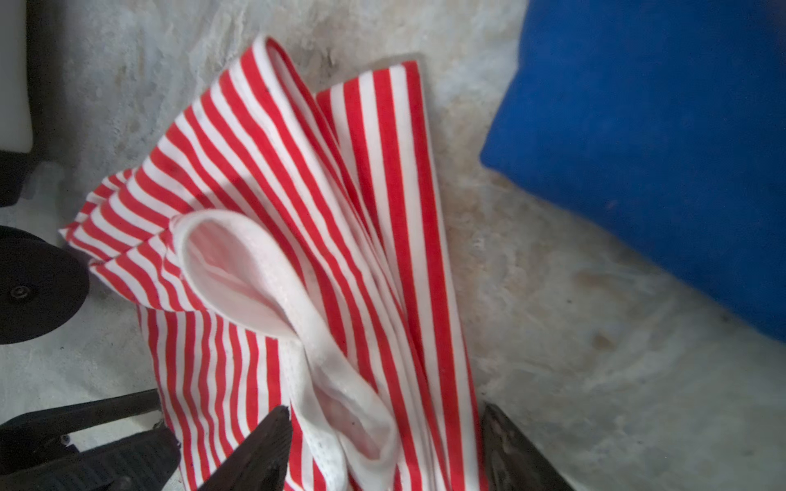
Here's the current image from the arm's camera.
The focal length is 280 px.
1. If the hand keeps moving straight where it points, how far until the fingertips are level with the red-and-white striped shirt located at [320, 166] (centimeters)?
Roughly 2.7 cm
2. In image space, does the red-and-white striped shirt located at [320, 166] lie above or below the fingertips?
Above
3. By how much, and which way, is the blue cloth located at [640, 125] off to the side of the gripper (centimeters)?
5.4 cm right
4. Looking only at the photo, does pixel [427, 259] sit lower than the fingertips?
No
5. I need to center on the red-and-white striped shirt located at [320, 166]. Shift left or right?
Left
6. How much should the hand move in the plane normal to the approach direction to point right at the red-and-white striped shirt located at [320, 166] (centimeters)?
1.7 cm left; 7.4 cm up
